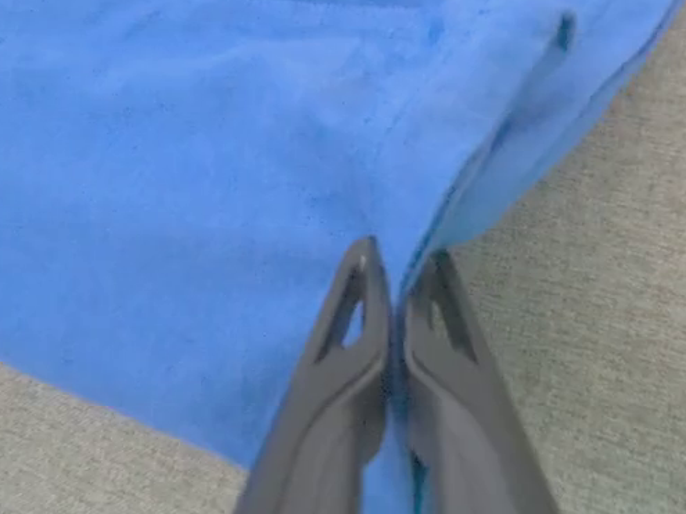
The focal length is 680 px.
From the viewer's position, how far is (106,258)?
6.69 inches

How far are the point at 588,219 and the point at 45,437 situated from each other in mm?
150

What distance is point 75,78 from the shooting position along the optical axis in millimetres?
187

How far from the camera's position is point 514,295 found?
0.537ft

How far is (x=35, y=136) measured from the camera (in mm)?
185

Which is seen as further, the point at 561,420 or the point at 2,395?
the point at 2,395

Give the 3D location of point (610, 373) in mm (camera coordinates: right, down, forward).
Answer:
(60, 26, 155)

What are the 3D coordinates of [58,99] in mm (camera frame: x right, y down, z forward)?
(-76, -43, 186)

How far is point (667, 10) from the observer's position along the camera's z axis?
0.17m

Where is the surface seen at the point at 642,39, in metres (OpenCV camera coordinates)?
(0.076, -0.055, 0.164)

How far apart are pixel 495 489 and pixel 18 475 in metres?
0.16

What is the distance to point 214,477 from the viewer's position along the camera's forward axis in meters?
0.18

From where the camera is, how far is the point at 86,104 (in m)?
0.18

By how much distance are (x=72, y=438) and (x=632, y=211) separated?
15.3 cm

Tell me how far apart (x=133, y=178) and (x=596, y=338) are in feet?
0.38

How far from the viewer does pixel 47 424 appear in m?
0.19

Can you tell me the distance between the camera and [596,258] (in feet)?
0.53

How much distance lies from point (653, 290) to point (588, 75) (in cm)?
5.4

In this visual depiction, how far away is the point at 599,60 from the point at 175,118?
10.7cm

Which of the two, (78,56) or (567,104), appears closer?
(567,104)

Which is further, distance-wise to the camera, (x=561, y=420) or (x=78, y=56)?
(x=78, y=56)
